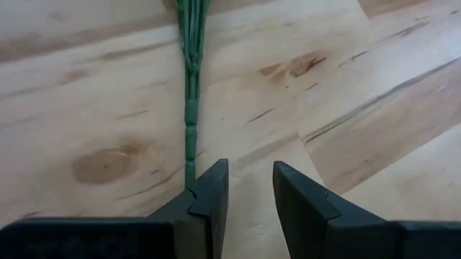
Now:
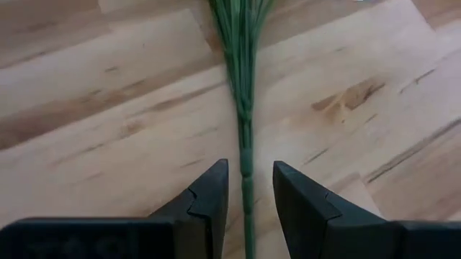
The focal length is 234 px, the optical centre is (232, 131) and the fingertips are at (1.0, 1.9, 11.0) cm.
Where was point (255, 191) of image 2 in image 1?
[199, 142]
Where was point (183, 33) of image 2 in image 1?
out of view
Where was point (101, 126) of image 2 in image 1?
[40, 70]
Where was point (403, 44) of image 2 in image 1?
[342, 26]
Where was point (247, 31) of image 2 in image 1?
out of view
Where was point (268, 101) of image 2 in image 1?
[217, 62]
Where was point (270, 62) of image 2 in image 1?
[221, 27]
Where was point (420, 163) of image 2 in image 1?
[352, 128]
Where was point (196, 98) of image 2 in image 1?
[145, 53]
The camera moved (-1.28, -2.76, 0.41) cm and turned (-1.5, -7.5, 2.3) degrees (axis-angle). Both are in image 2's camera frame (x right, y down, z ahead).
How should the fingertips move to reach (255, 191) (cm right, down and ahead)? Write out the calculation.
In image 1: (199, 142)
Lens distortion: small
With the camera's turn undone = (199, 142) rotated by (1.5, 7.5, -2.3) degrees = (230, 136)
Parallax in y = 136 - 191 = -55 px
Pixels from centre = 136 - 131 = 5 px
Depth = (focal length × move down - pixels from centre × move ahead) / parallax = (234 × (-2.76) - 5 × 0.41) / (-55) = (-645.84 - 2.05) / (-55) = -647.89 / (-55) = 11.8 cm
Right of the camera = (x - centre x) × depth / focal length = (255 - 232) × 11.8 / 234 = 1.2 cm
Down from the camera = (y - centre y) × depth / focal length = (191 - 131) × 11.8 / 234 = 3.0 cm
From the fingertips = (right, down, depth) - fingertips = (1.2, 3.0, 11.8) - (1.0, 1.9, 11.0) = (0.2, 1.1, 0.8) cm
Between the fingers? maybe
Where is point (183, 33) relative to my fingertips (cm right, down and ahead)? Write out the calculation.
In image 1: out of view, so can't triangulate
Depth by eye ≈ 14.0 cm
Right of the camera = (x - centre x) × depth / focal length = (183 - 232) × 14.0 / 234 = -2.9 cm
Down from the camera = (y - centre y) × depth / focal length = (33 - 131) × 14.0 / 234 = -5.9 cm
From the fingertips = (right, down, depth) - fingertips = (-2.9, -5.9, 14.0) - (1.0, 1.9, 11.0) = (-3.9, -7.8, 3.0) cm
Between the fingers? no
